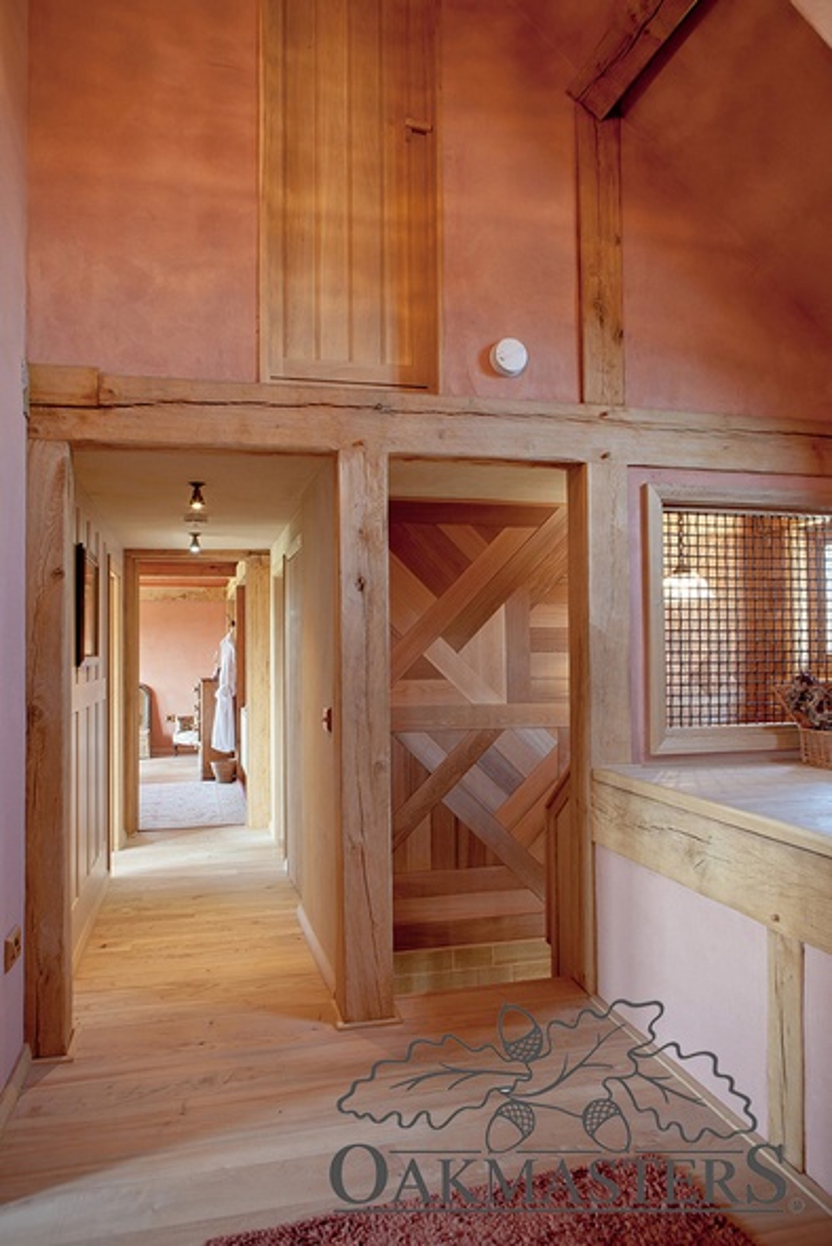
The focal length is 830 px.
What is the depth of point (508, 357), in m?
3.014
